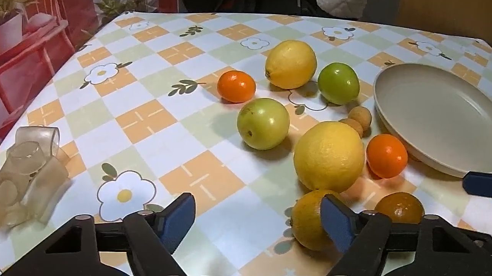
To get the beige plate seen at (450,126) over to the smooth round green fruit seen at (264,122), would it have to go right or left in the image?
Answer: Left
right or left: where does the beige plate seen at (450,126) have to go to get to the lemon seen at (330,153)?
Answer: Left
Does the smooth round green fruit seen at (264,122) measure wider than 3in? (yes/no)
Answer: No
